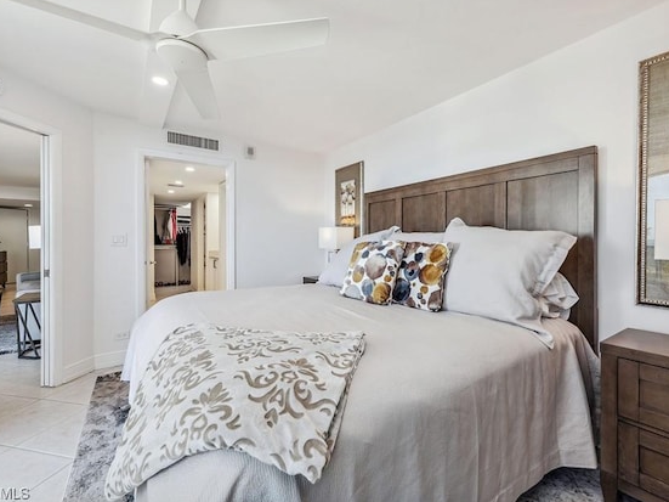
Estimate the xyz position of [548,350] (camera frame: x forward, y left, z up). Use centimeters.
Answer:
(145, -95, -44)

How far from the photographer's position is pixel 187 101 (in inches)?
111

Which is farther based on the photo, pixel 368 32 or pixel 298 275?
pixel 298 275

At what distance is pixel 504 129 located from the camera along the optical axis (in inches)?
93.5

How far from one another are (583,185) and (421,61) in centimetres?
128

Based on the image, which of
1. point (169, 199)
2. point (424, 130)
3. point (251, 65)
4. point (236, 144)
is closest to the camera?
point (251, 65)

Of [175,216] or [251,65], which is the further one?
[175,216]

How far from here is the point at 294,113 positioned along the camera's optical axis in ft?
10.2

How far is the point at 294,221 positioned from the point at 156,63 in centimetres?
239

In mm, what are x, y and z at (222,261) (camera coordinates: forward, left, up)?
(4808, 1647, -159)

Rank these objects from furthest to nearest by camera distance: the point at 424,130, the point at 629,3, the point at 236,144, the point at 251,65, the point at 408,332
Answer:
the point at 236,144, the point at 424,130, the point at 251,65, the point at 629,3, the point at 408,332

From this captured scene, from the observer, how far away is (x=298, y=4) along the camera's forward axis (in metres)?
1.67

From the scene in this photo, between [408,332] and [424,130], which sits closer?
[408,332]

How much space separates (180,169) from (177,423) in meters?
4.90

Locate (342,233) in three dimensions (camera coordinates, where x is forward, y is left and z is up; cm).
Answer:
(370, -10, 20)

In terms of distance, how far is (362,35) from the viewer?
192 centimetres

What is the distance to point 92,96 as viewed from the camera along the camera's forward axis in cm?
271

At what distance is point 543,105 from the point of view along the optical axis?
216 centimetres

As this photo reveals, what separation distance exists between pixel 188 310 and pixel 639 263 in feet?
8.02

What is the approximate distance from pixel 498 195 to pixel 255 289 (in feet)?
6.46

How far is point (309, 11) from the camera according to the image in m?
1.74

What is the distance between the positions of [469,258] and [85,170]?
11.0 feet

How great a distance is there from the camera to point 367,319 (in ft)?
5.42
